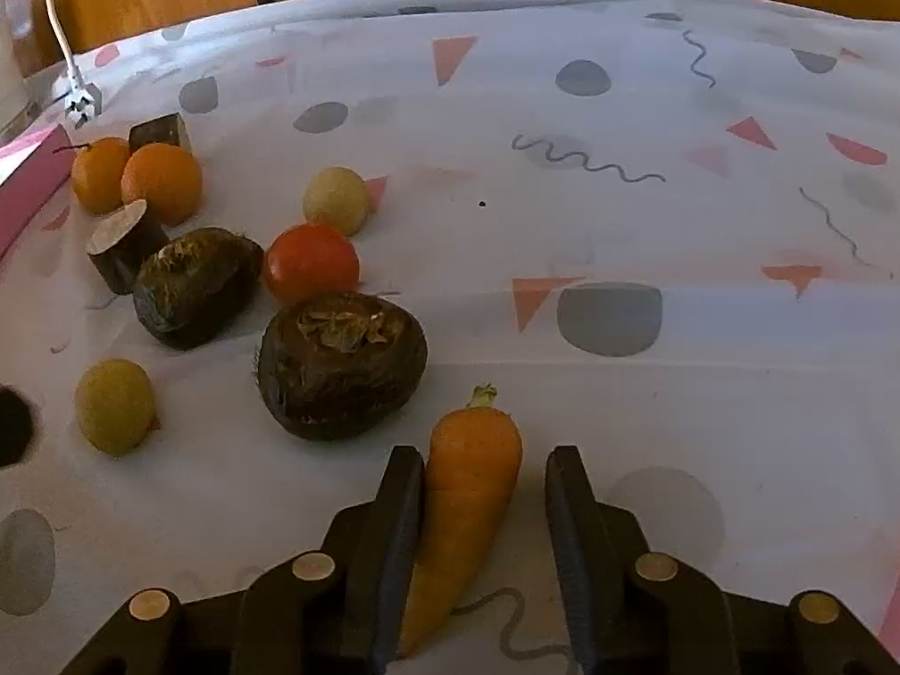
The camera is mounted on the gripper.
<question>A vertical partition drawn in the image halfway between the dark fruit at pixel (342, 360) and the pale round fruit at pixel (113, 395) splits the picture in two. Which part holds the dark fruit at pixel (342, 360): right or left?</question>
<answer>Right.</answer>
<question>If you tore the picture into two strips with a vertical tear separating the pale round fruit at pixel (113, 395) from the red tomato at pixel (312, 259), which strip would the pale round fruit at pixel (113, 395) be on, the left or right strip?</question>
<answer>Left.</answer>
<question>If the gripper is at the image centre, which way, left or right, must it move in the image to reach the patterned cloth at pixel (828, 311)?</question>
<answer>Right.</answer>
